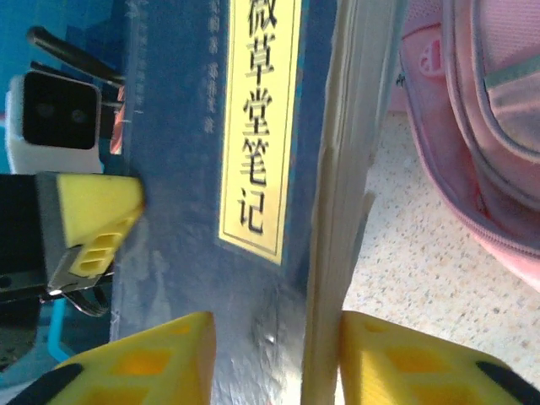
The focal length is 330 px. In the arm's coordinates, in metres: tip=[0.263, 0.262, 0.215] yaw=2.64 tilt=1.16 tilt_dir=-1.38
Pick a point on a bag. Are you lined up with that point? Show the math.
Bag: at (485, 101)
Where the gripper would land, going straight down: (276, 328)
Offset right in the image: about 0.021 m
Offset up in the image: about 0.114 m
Image right, in the arm's axes = (cos(yaw), sin(yaw)) = (cos(2.64), sin(2.64)) = (-0.877, 0.481)
Image up, in the arm's axes = (-sin(yaw), cos(yaw)) = (-0.481, -0.877)
Move = offset right * image right + offset up * image up = 0.021 * (-0.877, 0.481) + 0.114 * (-0.481, -0.877) = (-0.073, -0.090) m
New position = tip + move = (0.263, 0.262) + (-0.073, -0.090) = (0.190, 0.172) m
Length of the move = sqrt((-0.073)^2 + (-0.090)^2) = 0.116 m
Lined up (within 0.02 m)? 0.116 >= 0.02, so no
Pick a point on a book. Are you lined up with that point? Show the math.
Book: at (186, 126)
Where the gripper would land, going straight down: (276, 328)
Offset right in the image: about -0.022 m
Offset up in the image: about 0.069 m
Image right, in the arm's axes = (cos(yaw), sin(yaw)) = (cos(2.64), sin(2.64)) = (-0.877, 0.481)
Image up, in the arm's axes = (-sin(yaw), cos(yaw)) = (-0.481, -0.877)
Move = offset right * image right + offset up * image up = -0.022 * (-0.877, 0.481) + 0.069 * (-0.481, -0.877) = (-0.014, -0.071) m
New position = tip + move = (0.263, 0.262) + (-0.014, -0.071) = (0.249, 0.191) m
Length of the move = sqrt((-0.014)^2 + (-0.071)^2) = 0.072 m
Lined up (within 0.02 m)? 0.072 >= 0.02, so no
